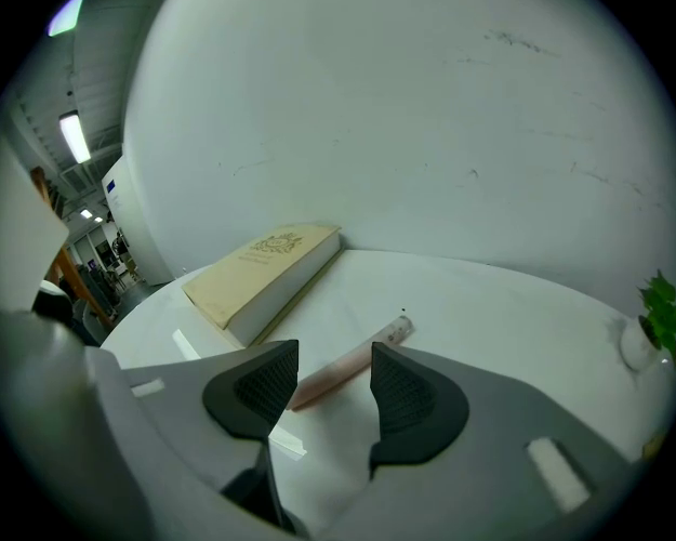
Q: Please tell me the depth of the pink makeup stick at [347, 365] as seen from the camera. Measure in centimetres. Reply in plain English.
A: The distance from the camera to the pink makeup stick at [347, 365] is 12.7 cm.
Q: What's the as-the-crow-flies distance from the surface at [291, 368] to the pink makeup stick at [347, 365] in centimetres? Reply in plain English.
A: The vector from the surface at [291, 368] to the pink makeup stick at [347, 365] has a length of 5.7 cm.
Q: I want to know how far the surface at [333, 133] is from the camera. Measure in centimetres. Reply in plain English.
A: The range from the camera to the surface at [333, 133] is 19.6 cm.
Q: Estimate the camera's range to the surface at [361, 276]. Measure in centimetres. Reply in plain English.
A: The surface at [361, 276] is at a depth of 22.8 cm.
